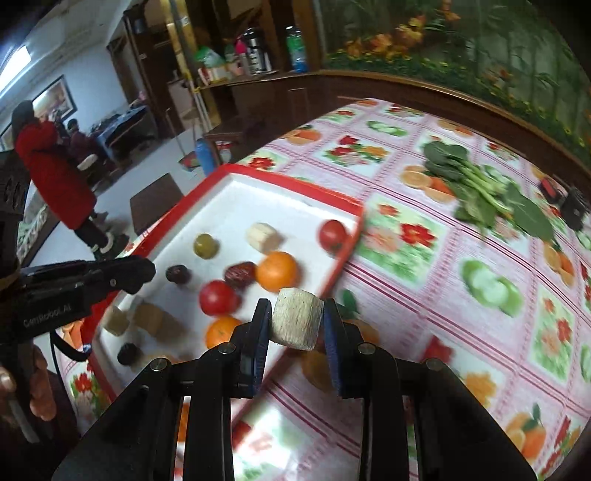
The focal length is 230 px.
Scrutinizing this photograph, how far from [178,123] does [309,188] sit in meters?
3.716

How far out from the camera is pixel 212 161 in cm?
165.0

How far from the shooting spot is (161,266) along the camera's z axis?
0.233 metres

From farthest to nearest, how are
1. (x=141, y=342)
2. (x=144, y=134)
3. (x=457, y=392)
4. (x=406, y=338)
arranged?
(x=144, y=134) > (x=141, y=342) > (x=406, y=338) > (x=457, y=392)

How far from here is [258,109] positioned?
50.85 inches

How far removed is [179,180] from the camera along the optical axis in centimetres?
188.9

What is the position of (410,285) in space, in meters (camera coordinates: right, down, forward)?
(0.104, 0.034, 0.182)

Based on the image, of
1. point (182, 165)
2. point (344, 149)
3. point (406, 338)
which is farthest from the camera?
point (182, 165)

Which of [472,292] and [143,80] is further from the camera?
[143,80]

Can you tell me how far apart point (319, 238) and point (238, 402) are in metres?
0.156

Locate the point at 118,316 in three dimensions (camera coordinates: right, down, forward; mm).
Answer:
(-186, 74, 180)

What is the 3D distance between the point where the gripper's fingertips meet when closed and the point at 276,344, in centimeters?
5.9

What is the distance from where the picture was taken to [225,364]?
0.228 ft

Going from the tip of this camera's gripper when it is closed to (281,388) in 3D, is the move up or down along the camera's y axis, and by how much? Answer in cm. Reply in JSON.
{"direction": "down", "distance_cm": 7.0}

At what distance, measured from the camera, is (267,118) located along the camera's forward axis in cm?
131.3

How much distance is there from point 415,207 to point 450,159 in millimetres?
132

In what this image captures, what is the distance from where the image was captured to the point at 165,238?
248 mm

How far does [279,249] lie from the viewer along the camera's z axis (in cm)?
22.5

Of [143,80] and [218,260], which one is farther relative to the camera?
[143,80]

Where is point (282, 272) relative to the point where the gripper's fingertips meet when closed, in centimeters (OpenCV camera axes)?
(-1.0, -1.6, 4.7)

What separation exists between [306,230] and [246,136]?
1.183m

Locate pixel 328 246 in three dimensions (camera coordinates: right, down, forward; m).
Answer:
(0.031, 0.000, 0.200)

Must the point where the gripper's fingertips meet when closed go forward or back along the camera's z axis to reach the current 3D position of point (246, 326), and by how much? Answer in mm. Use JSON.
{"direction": "back", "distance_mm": 33}

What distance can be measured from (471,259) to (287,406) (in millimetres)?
219

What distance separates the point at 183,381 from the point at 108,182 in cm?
376.6

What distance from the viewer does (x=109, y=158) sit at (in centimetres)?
235.9

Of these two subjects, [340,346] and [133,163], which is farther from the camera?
[133,163]
